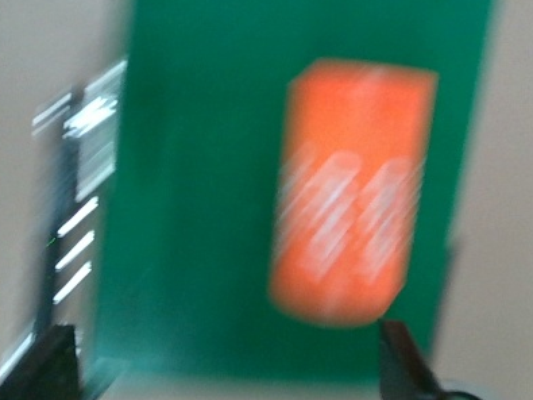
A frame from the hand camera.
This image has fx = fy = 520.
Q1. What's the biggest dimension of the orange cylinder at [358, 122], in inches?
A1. close to 4.4 inches

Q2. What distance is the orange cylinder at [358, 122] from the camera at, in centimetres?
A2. Somewhere near 19.7 centimetres.

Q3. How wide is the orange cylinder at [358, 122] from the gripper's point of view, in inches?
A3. Roughly 2.3 inches.

